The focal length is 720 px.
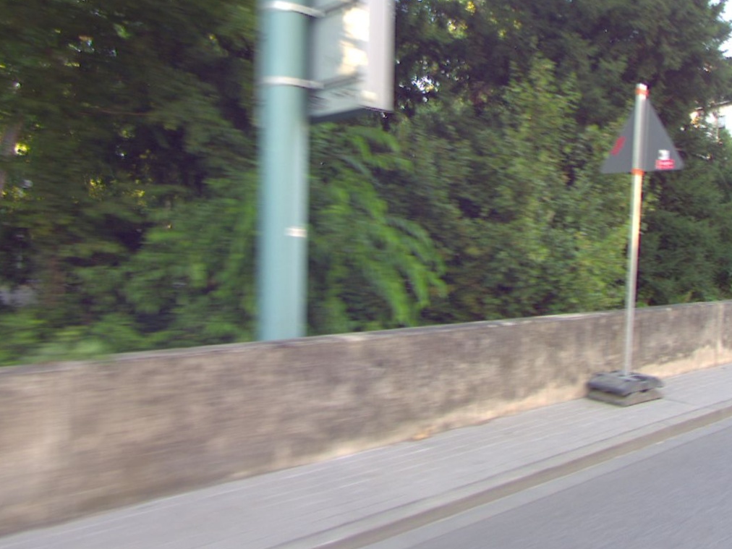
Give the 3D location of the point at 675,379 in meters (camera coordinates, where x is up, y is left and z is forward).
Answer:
(-1.10, -3.39, 8.21)

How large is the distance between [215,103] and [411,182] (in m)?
2.39

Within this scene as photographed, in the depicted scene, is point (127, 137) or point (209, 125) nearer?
point (209, 125)

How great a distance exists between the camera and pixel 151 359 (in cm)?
608

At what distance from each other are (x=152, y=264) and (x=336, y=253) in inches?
71.0

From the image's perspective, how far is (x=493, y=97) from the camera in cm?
1190

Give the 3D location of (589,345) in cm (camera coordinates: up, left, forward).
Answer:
(-67, -219, 726)

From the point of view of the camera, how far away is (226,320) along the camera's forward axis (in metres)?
6.43

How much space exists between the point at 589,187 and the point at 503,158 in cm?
126

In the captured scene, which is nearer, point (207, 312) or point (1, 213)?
point (207, 312)

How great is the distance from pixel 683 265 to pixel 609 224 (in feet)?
9.76

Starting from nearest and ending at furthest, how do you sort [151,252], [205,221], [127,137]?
[151,252] → [205,221] → [127,137]

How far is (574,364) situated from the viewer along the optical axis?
7.05 m

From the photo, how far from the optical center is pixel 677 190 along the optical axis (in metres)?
12.7

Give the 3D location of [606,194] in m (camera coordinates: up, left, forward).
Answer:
(1.01, -3.11, 9.54)

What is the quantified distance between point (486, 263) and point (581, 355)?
1.62 metres

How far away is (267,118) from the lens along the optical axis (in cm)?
513

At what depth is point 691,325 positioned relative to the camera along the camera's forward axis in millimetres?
8868

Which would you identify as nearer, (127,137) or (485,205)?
(485,205)

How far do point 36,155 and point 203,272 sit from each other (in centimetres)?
248

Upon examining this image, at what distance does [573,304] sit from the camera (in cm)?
867

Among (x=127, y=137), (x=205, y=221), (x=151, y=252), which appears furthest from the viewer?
(x=127, y=137)

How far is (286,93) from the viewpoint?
510cm
